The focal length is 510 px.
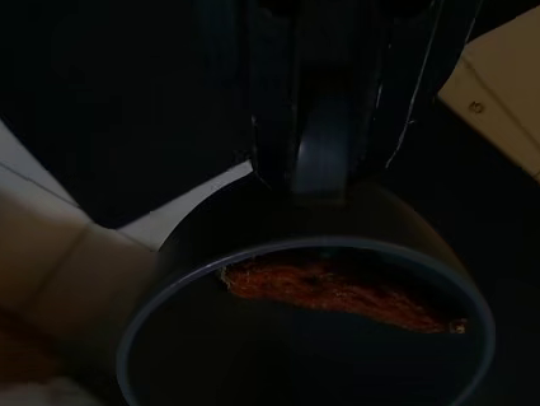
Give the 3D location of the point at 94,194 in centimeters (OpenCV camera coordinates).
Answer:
(-28.4, -1.3, 82.2)

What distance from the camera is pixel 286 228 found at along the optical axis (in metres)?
0.084

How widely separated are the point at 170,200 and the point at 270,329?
705 millimetres

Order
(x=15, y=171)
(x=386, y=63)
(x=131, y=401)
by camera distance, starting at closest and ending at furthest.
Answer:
(x=386, y=63) < (x=131, y=401) < (x=15, y=171)

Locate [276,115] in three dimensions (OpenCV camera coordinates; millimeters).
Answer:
(1, -13, 75)

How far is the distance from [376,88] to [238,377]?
0.382 ft

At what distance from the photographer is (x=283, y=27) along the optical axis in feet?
0.219

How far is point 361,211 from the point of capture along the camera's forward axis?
92mm

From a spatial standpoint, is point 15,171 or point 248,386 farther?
point 15,171

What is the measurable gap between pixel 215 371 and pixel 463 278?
0.294 feet

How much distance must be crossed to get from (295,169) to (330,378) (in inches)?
3.93

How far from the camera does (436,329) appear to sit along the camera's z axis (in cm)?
12.5

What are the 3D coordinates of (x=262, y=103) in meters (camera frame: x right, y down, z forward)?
(-0.001, -0.014, 0.073)

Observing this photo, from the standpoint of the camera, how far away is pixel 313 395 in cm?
16.2

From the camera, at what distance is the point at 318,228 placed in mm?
83

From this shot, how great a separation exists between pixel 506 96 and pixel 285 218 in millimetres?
867

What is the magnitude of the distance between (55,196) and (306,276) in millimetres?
786

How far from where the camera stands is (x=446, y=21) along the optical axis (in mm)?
67

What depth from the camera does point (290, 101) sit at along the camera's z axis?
72 mm

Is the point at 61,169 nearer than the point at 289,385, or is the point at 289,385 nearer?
the point at 289,385

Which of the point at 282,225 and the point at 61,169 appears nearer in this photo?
the point at 282,225

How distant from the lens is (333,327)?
165 millimetres

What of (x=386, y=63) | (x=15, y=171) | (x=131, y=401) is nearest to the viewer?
(x=386, y=63)
